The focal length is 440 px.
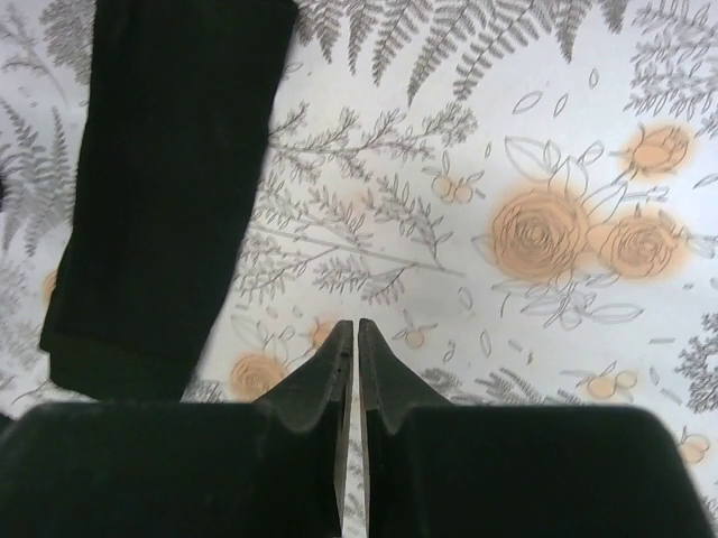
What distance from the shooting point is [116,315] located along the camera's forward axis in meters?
0.24

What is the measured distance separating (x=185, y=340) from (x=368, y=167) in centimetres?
13.7

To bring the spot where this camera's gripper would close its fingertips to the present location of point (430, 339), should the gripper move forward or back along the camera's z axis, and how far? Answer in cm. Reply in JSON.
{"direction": "forward", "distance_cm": 7.3}

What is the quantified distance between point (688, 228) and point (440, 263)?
10.3cm

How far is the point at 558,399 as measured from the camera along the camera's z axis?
8.28 inches

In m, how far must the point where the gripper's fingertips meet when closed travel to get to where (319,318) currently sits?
0.09

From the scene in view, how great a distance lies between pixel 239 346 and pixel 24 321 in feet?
0.56

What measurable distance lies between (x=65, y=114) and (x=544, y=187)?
0.27 m

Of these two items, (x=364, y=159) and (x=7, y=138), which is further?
(x=7, y=138)

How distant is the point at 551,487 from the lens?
0.03 m

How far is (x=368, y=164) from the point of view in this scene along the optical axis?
0.21 metres

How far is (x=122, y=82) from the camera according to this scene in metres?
0.21

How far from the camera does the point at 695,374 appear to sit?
19.1cm

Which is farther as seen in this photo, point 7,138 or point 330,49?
point 7,138

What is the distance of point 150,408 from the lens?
1.35 inches

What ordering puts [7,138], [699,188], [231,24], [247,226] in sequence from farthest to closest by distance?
[7,138]
[247,226]
[231,24]
[699,188]

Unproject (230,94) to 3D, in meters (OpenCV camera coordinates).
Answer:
(-0.062, -0.086, 0.211)

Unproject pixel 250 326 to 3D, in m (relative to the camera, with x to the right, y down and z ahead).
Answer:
(-0.062, 0.030, 0.251)

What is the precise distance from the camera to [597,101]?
179 mm

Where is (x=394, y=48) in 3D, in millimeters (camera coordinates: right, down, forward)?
(16, -101, 196)

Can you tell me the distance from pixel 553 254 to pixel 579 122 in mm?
57

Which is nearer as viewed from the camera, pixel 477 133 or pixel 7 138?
pixel 477 133

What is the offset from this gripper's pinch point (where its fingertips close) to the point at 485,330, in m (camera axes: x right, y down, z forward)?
(0.062, 0.008, 0.064)

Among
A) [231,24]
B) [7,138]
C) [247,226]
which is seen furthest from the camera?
[7,138]

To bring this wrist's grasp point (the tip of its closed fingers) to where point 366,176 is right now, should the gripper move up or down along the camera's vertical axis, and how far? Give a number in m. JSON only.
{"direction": "up", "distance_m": 0.066}

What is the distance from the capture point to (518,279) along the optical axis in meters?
0.20

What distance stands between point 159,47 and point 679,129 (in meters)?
0.23
